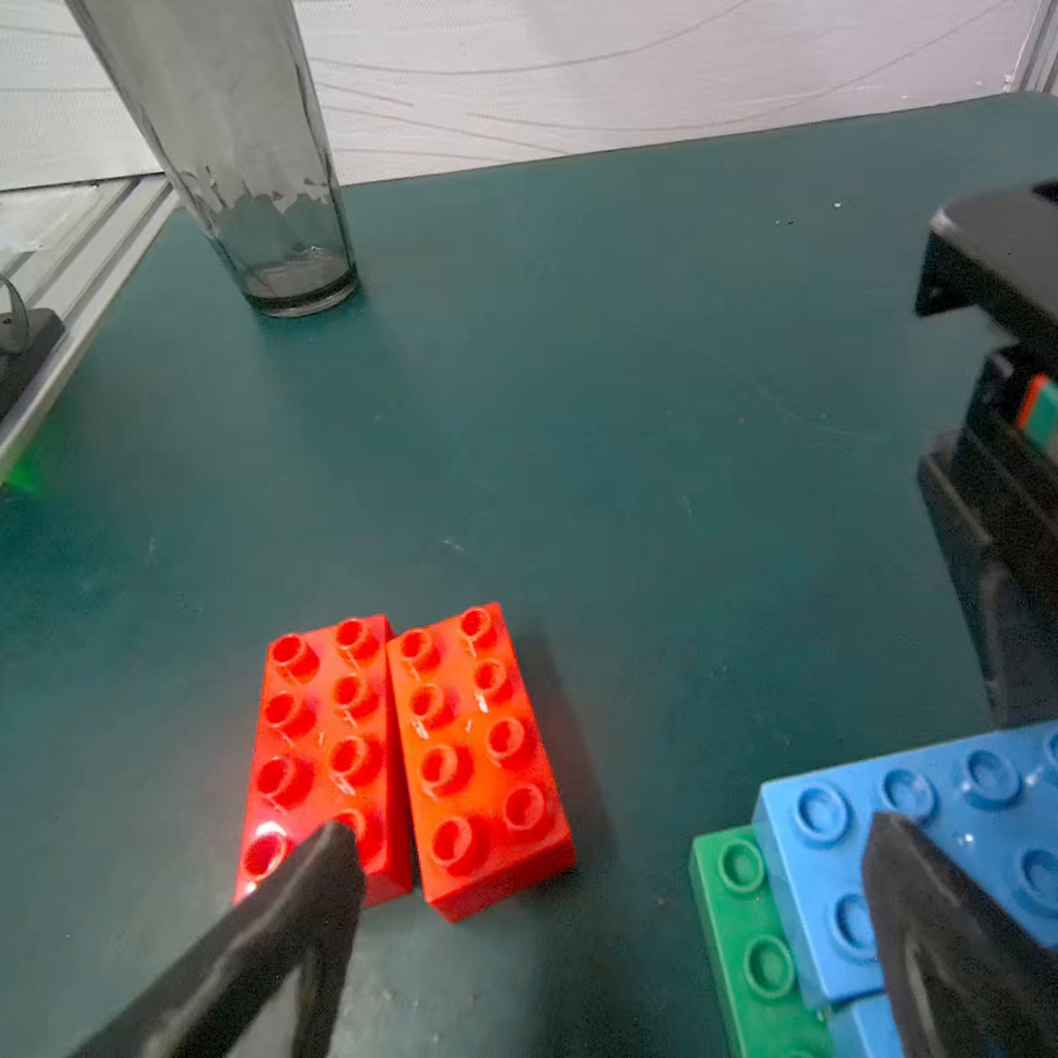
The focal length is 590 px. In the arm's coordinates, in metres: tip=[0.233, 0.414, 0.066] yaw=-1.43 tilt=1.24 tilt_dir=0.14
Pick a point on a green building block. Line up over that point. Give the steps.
Green building block: at (762, 986)
Spot straight below the gripper: (593, 951)
Gap right in the picture ≈ 0.033 m
Gap up in the picture ≈ -0.010 m
Picture right, in the arm's axes = (cos(yaw), sin(yaw)) = (cos(-1.43), sin(-1.43)) = (0.140, -0.990)
Picture up, in the arm's axes = (-sin(yaw), cos(yaw)) = (0.990, 0.140)
Move = gap right × picture right + gap up × picture up = 0.033 × (0.140, -0.990) + (-0.010) × (0.990, 0.140) = (-0.005, -0.034) m
Target = tip + move = (0.233, 0.414) + (-0.005, -0.034) = (0.228, 0.380) m
Length of the move = √((-0.005)² + (-0.034)²) = 0.034 m
Lined up to begin with (within 0.02 m)? 0.034 ≥ 0.02, so no
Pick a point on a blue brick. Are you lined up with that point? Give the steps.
Blue brick: at (1020, 802)
Spot straight below the gripper: (593, 951)
Gap right in the picture ≈ 0.083 m
Gap up in the picture ≈ 0.015 m
Picture right, in the arm's axes = (cos(yaw), sin(yaw)) = (cos(-1.43), sin(-1.43)) = (0.140, -0.990)
Picture up, in the arm's axes = (-sin(yaw), cos(yaw)) = (0.990, 0.140)
Move = gap right × picture right + gap up × picture up = 0.083 × (0.140, -0.990) + 0.015 × (0.990, 0.140) = (0.026, -0.080) m
Target = tip + move = (0.233, 0.414) + (0.026, -0.080) = (0.259, 0.334) m
Length of the move = √(0.026² + (-0.080)²) = 0.084 m
Lined up (within 0.02 m)? 0.084 ≥ 0.02, so no
